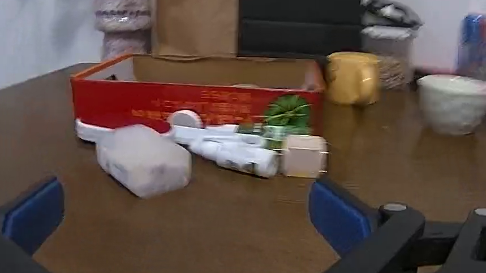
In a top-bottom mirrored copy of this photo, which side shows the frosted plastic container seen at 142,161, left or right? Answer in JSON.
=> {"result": "left"}
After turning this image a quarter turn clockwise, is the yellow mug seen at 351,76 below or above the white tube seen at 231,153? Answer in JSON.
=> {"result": "below"}
